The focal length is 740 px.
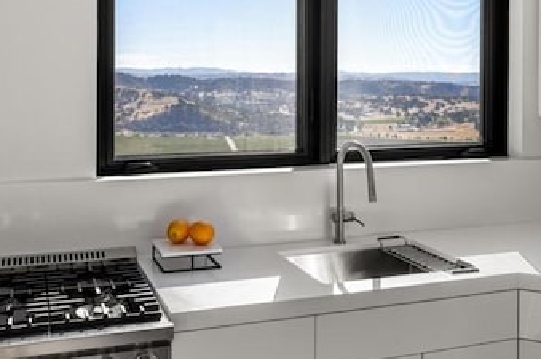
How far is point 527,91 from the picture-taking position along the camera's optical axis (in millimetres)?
2816

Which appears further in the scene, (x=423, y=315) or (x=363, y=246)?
(x=363, y=246)

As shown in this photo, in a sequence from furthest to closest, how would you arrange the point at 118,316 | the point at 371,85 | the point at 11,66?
the point at 371,85 → the point at 11,66 → the point at 118,316

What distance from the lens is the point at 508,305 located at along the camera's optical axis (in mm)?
2114

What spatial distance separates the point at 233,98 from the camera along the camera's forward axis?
2562mm

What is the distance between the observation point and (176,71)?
2480mm

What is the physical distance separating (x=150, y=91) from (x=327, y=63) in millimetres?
635

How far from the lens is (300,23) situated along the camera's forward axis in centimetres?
260

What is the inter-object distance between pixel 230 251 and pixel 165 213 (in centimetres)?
24

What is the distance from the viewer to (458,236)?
2.59m

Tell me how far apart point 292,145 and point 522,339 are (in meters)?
1.00

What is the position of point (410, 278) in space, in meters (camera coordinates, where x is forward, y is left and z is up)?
(2.07, -0.39, -0.27)

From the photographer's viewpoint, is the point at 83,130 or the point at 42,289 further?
the point at 83,130

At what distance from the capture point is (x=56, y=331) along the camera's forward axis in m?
1.69

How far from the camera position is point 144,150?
2460 millimetres

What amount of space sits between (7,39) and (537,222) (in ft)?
6.53

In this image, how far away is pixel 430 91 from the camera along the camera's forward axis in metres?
2.82

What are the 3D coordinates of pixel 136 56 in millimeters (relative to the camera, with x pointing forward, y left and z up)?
(2429, 442, 405)

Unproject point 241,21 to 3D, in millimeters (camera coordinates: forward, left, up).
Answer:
(2538, 100, 548)

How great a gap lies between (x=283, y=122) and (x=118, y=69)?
0.60 meters

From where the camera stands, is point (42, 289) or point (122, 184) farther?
point (122, 184)

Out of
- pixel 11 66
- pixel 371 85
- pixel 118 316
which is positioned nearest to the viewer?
pixel 118 316

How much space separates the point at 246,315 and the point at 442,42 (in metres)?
1.48
